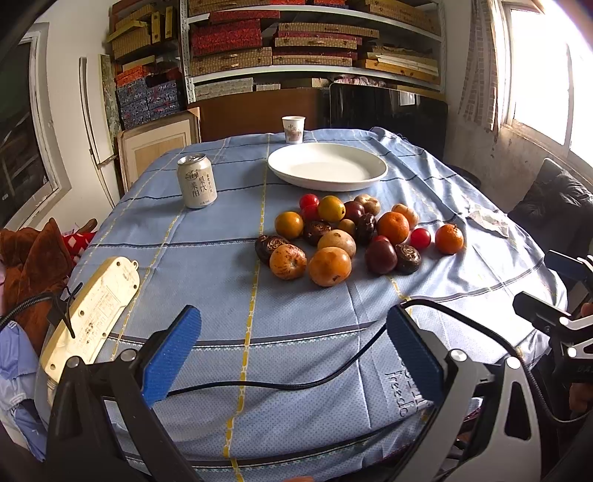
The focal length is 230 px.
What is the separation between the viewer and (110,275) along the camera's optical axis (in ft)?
0.661

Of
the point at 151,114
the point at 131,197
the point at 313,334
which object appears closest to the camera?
the point at 313,334

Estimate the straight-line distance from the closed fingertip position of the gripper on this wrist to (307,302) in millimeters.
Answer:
100

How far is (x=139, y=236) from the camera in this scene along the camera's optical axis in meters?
0.333

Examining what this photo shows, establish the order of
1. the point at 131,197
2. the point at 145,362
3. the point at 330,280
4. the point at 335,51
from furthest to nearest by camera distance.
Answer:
1. the point at 335,51
2. the point at 131,197
3. the point at 330,280
4. the point at 145,362

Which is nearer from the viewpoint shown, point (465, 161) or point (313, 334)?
point (313, 334)

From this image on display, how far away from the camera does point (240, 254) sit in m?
0.293

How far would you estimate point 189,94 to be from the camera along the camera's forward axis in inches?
45.72

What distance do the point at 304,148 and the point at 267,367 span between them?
1.697ft

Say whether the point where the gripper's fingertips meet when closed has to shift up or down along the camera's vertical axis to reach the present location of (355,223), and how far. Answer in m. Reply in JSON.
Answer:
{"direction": "up", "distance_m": 0.065}

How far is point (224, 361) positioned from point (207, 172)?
308 millimetres

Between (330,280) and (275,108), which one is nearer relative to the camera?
(330,280)

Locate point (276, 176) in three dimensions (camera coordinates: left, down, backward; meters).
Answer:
(0.036, -0.145, -0.472)

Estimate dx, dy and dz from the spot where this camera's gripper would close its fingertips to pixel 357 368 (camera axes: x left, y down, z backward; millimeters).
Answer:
(-50, 62, -24)

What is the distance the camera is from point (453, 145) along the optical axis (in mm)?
1349

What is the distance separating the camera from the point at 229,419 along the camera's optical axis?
12.7 cm

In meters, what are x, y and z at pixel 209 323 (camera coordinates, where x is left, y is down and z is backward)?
(0.082, 0.078, -0.206)

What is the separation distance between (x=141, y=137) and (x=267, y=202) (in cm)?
142.6

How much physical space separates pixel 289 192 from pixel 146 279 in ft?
0.938

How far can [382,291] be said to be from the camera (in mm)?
231

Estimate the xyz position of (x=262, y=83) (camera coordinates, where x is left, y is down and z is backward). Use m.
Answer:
(0.211, -1.103, -1.272)

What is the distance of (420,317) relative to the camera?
189 millimetres

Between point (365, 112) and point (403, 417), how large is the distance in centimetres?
156.6

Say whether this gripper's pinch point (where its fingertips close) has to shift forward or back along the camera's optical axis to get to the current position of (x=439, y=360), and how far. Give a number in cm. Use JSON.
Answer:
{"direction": "back", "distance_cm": 7.1}

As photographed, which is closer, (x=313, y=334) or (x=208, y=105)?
(x=313, y=334)

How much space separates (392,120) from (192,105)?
4.450ft

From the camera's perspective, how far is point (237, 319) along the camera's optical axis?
20.9 centimetres
